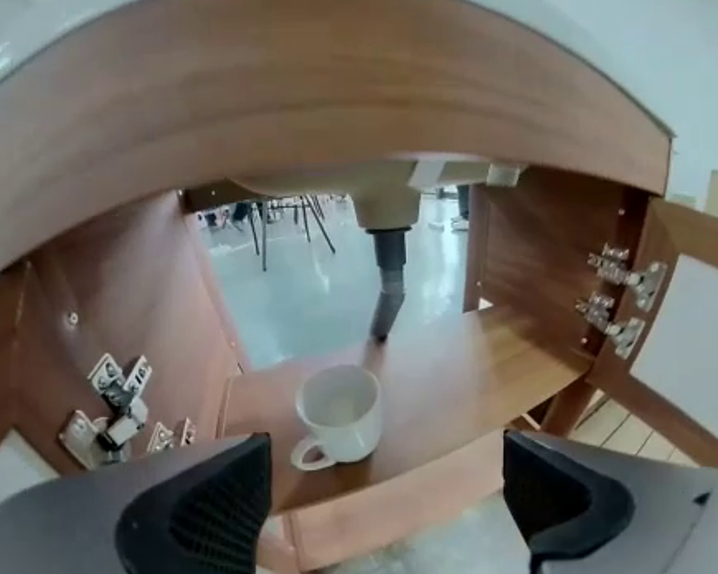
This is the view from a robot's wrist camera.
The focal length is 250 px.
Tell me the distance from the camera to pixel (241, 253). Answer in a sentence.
I'd estimate 186.2 centimetres.

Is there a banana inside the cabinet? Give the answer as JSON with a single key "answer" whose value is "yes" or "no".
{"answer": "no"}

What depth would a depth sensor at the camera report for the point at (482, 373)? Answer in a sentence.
It's about 30.4 centimetres away.

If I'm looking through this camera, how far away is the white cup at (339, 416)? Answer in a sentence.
It's 23.7 centimetres away.

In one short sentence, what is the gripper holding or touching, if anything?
The gripper is open and isn't holding anything.

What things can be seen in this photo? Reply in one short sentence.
A white cup, a wooden cabinet with metal hinges, a dark drain pipe and two gripper fingers are in view.

